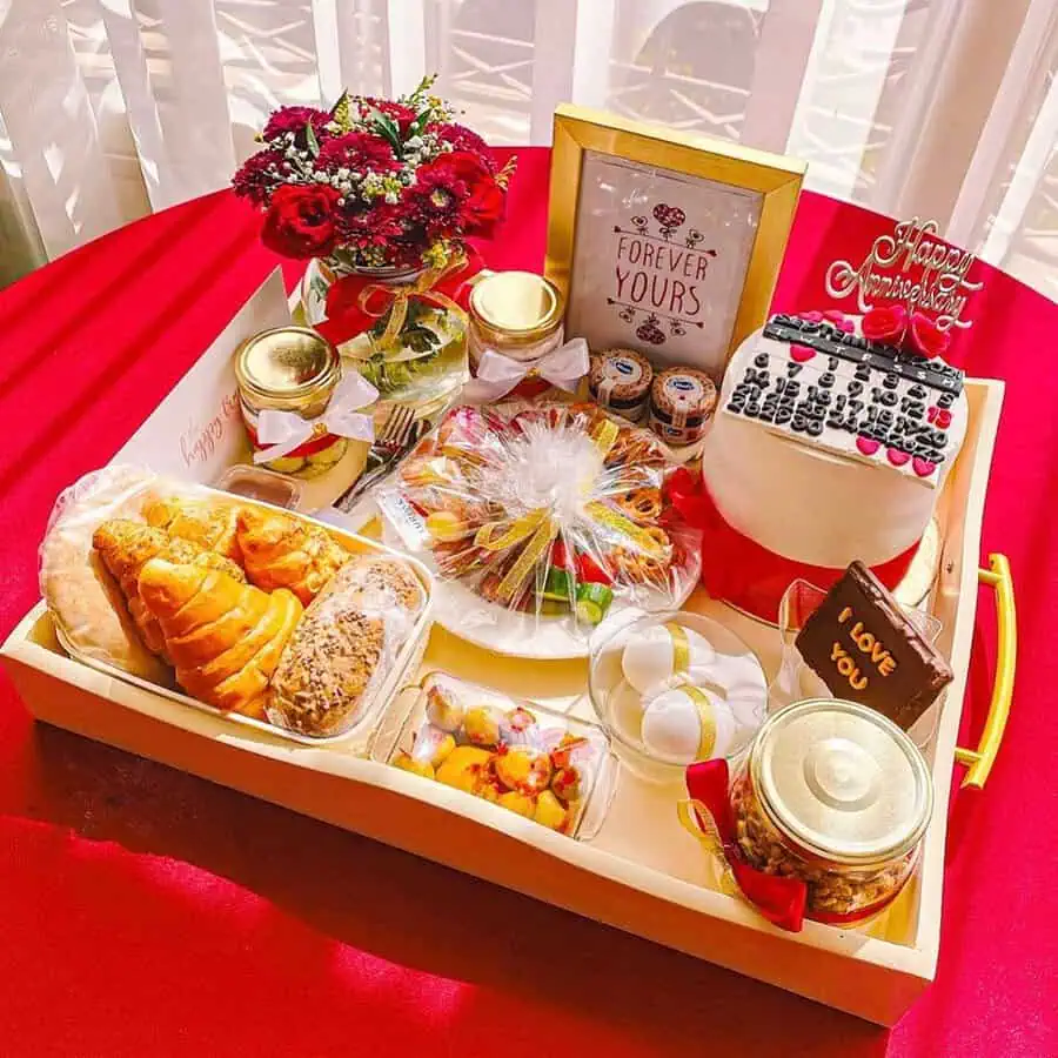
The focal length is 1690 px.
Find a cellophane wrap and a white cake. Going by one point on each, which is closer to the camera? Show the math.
Cellophane wrap: pixel (544, 514), depth ≈ 103.6 cm
White cake: pixel (831, 442), depth ≈ 93.0 cm
Depths: 93.0 < 103.6
Closer: white cake
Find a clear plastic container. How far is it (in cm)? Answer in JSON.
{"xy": [501, 752], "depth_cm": 92.8}
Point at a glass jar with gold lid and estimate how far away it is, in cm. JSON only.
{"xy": [834, 807], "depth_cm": 82.7}
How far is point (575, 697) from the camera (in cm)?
100.1
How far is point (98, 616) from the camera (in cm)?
92.4
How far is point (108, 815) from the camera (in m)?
0.94
